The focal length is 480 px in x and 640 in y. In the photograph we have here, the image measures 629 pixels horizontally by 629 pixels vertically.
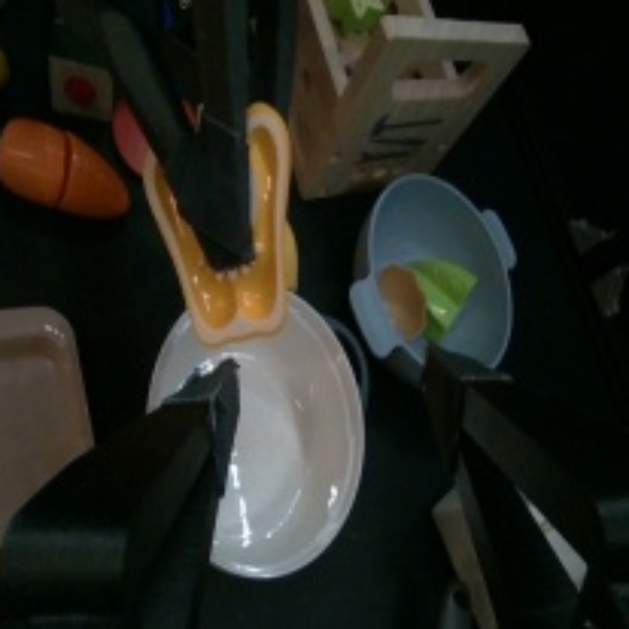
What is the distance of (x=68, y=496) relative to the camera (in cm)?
7.8

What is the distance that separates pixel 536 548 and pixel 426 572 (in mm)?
250

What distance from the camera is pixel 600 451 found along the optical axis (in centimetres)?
8.3

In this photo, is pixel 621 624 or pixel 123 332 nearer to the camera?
pixel 621 624

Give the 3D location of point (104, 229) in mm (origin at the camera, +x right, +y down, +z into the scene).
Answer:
(-146, -45, 330)

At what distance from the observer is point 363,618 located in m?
0.309

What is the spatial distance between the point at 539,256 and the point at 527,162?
0.088 meters

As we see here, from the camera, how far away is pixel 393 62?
0.294 metres

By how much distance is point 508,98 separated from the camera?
546 millimetres

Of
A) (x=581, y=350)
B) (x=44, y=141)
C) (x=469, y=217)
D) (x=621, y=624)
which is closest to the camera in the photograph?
(x=621, y=624)

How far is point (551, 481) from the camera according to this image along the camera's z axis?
83mm

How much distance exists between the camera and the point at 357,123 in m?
0.333

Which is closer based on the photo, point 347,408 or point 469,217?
point 347,408

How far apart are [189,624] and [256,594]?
0.670 ft

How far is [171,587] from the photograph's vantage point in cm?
10.5

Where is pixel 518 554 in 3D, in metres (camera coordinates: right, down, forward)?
(0.046, 0.040, 0.107)

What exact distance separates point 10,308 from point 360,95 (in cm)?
24.1

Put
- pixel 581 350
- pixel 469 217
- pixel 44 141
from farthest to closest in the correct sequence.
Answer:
pixel 581 350 → pixel 469 217 → pixel 44 141

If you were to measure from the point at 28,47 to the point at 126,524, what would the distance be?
378 millimetres

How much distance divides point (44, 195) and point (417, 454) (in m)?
0.293

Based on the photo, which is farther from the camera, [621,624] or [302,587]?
[302,587]

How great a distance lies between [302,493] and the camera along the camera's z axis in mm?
308

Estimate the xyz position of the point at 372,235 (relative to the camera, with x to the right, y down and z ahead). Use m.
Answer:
(0.040, -0.041, 0.332)
